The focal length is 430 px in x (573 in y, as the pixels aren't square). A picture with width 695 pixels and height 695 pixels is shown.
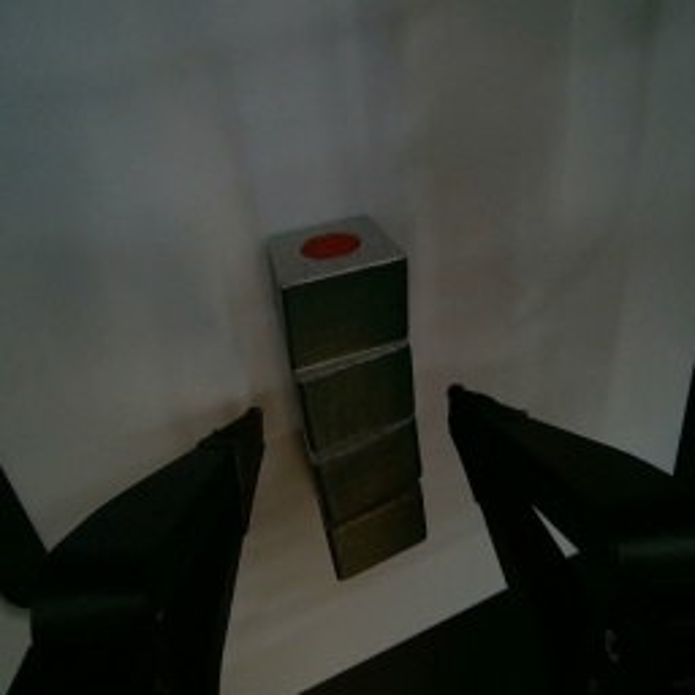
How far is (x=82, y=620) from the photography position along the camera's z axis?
68 mm

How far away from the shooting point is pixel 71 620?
68 mm

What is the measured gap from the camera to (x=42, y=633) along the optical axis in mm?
68

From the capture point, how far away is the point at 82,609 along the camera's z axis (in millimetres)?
68
